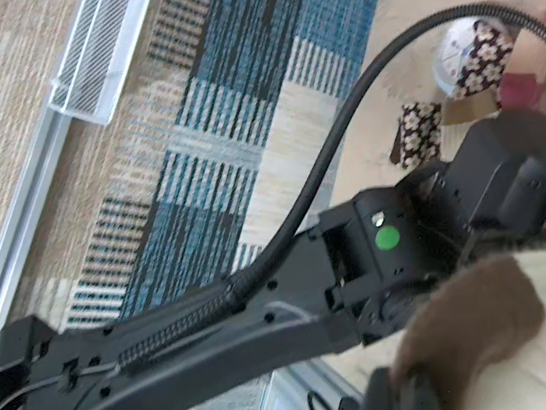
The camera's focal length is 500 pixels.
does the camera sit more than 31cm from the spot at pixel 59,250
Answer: yes
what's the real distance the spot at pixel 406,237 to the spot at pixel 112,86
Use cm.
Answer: Best guess: 46.0cm.
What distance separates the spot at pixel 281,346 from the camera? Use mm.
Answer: Looks like 326mm.
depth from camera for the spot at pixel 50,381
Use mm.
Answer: I'd say 359mm.
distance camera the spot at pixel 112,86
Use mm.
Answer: Somewhere near 657mm.
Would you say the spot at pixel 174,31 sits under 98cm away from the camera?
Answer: yes
